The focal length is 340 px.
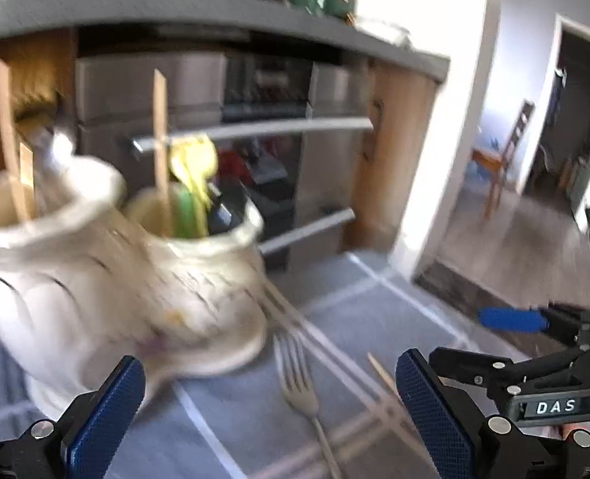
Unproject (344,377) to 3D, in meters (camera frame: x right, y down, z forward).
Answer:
(0.041, 0.108, 0.249)

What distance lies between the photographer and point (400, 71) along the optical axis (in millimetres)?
751

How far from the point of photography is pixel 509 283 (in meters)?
1.402

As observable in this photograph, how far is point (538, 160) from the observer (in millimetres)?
3338

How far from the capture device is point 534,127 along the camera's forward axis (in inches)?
100.22

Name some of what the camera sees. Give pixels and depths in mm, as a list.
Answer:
- chair [501, 161]: 1882 mm
- wooden chopstick [9, 139]: 121 mm
- metal fork [320, 441]: 196 mm

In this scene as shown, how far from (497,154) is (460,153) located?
1.369m

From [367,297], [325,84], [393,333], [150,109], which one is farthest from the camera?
[325,84]

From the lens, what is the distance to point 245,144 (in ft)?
1.677

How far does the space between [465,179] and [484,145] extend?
573 mm

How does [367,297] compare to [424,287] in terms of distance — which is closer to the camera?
[367,297]

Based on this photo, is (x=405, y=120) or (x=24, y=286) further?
(x=405, y=120)

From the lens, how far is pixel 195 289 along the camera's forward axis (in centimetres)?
17.2

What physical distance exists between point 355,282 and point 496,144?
11.008 ft

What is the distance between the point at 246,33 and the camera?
523 mm

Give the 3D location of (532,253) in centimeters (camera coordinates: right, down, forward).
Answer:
(151.9, 5.4, 176.8)

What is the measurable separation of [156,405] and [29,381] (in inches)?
3.73

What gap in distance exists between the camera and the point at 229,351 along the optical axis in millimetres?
214
